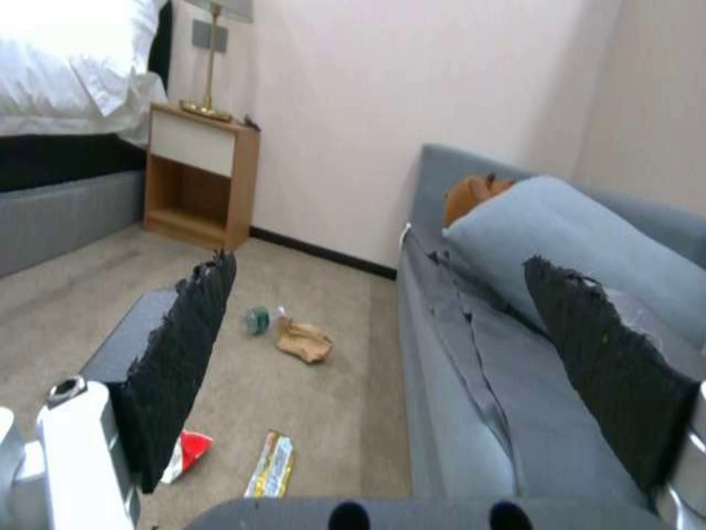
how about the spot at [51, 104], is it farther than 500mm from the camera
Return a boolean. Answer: True
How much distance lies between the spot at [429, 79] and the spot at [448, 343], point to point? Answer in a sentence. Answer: The 3D distance between the spot at [429, 79] and the spot at [448, 343] comes to 1366mm.
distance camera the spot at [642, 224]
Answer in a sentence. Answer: From where the picture was taken, the spot at [642, 224] is about 1144mm away.
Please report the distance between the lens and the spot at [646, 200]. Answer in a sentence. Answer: The photo places the spot at [646, 200] at a depth of 1212mm.
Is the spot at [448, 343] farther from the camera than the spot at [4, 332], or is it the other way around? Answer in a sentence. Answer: Comparing the spot at [448, 343] with the spot at [4, 332], the object at greater depth is the spot at [4, 332].
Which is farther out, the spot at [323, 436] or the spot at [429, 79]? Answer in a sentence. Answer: Between the spot at [323, 436] and the spot at [429, 79], the one lying at greater depth is the spot at [429, 79].
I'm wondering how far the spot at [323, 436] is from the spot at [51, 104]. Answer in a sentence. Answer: Measured in 3D, the distance from the spot at [51, 104] to the spot at [323, 436] is 1123mm.
